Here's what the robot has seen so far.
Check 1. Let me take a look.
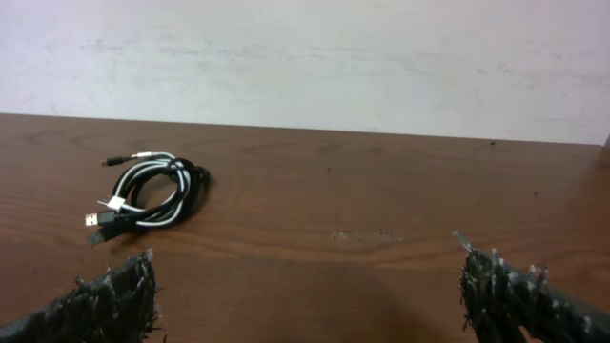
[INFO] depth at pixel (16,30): 21.8 inches
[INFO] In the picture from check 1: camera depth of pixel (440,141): 23.2 inches
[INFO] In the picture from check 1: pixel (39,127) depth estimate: 22.6 inches
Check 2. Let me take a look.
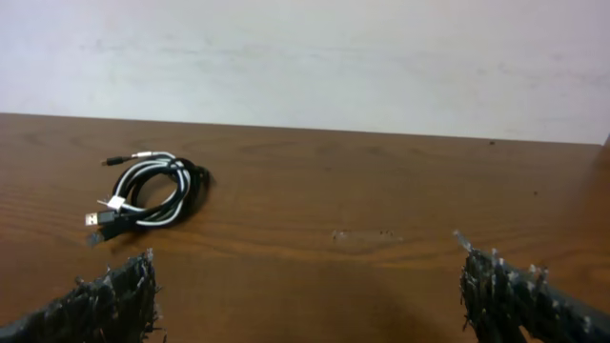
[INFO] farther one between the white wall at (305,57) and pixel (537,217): the white wall at (305,57)
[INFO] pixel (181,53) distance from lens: 21.9 inches
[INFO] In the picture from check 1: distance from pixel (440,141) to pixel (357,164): 7.9 inches
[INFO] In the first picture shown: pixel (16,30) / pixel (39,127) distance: 7.0 inches
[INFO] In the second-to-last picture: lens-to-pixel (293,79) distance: 22.3 inches
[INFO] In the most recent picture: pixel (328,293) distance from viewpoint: 11.3 inches
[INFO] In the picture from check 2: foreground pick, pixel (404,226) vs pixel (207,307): pixel (207,307)
